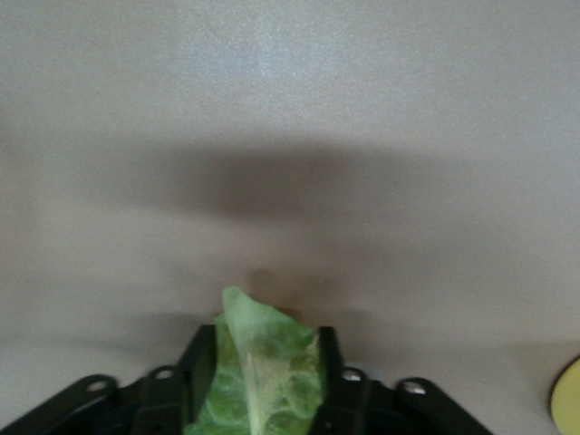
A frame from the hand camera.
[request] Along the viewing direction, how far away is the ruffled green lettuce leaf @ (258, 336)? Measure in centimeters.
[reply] 14.5
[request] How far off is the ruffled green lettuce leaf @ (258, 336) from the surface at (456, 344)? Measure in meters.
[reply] 0.101
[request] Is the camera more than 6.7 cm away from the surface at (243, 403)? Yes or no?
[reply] Yes
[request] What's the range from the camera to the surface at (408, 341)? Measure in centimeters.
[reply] 17.3
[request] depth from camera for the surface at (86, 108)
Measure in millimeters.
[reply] 143
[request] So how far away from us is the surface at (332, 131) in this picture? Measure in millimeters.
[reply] 146
